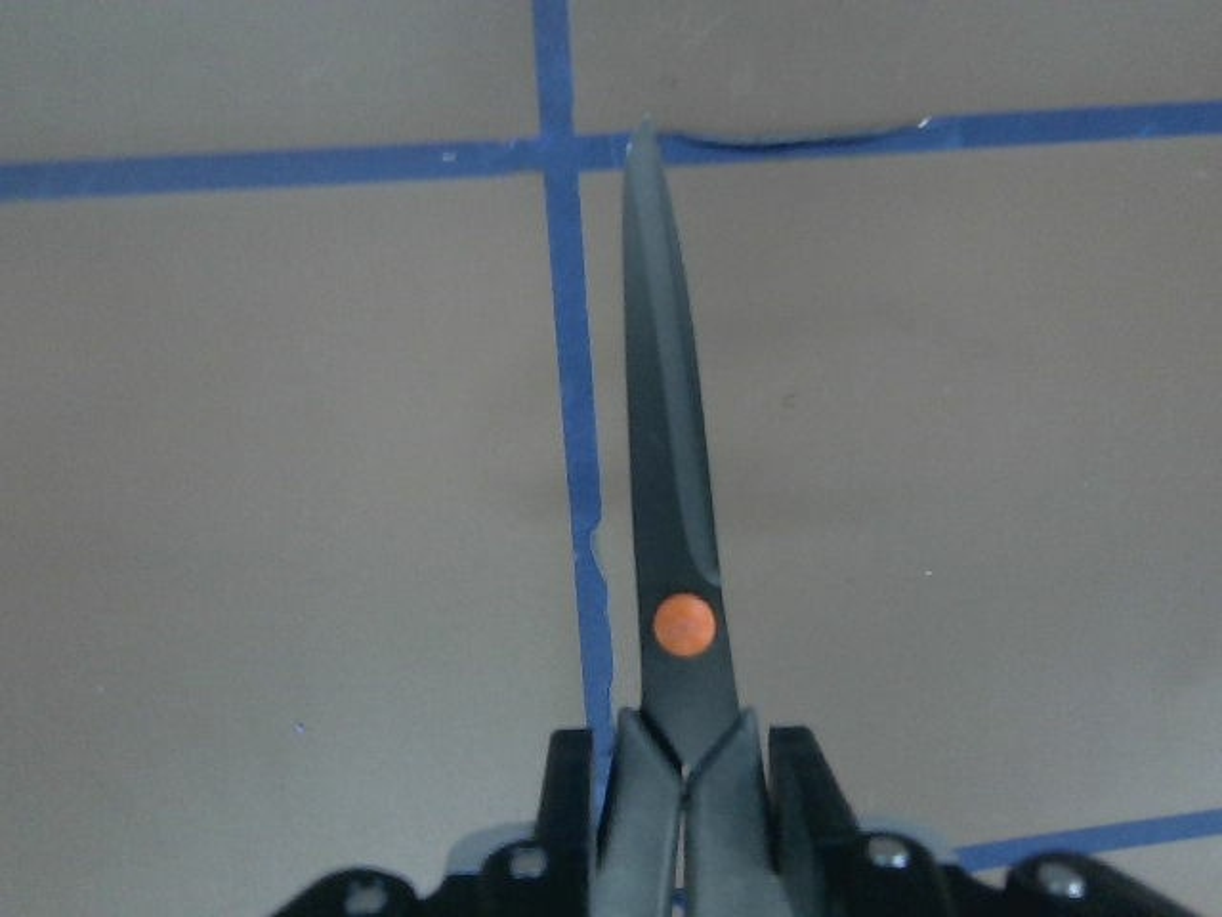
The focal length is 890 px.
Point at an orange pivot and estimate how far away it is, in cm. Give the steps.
Location: (684, 621)
Endpoints: (684, 595), (684, 658)
Apparent size = 658 - 595 = 63 px
Physical size ~ 1.0 cm
Depth = focal length * physical size / apparent size = 890 * 1.0 / 63 = 14.1 cm
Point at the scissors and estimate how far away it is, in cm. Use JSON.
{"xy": [701, 835], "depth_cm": 14.1}
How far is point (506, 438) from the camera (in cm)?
26.4
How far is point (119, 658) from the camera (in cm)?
26.3
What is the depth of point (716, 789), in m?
0.143
